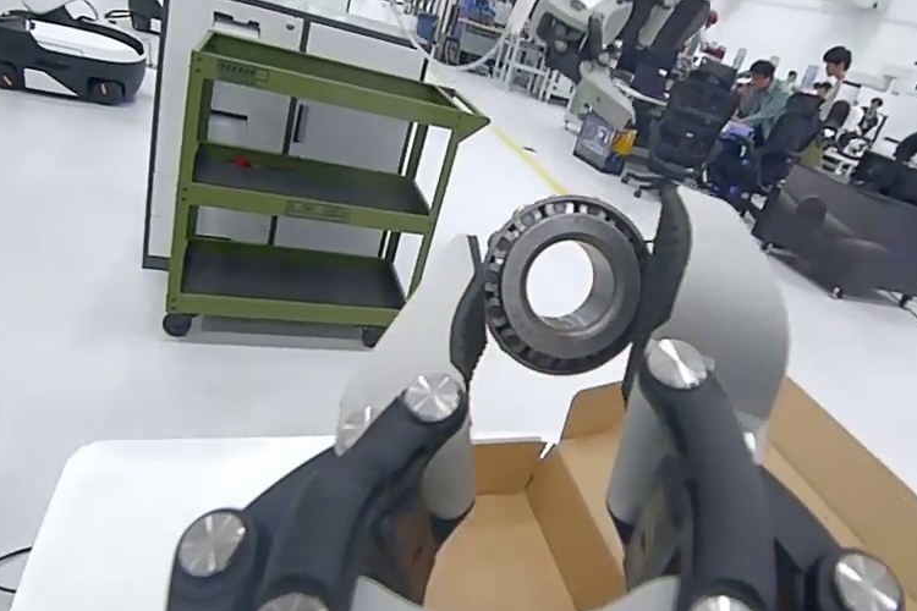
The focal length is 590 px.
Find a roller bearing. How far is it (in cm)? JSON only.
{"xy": [556, 345], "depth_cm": 13.1}
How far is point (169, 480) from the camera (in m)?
0.504
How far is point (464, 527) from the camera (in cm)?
53.8
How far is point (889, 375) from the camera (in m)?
2.330
